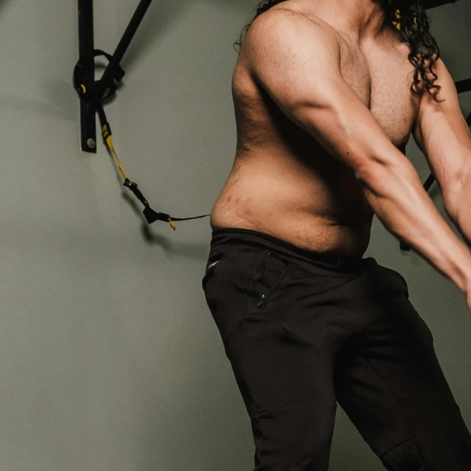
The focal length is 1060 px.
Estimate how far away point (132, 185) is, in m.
3.037
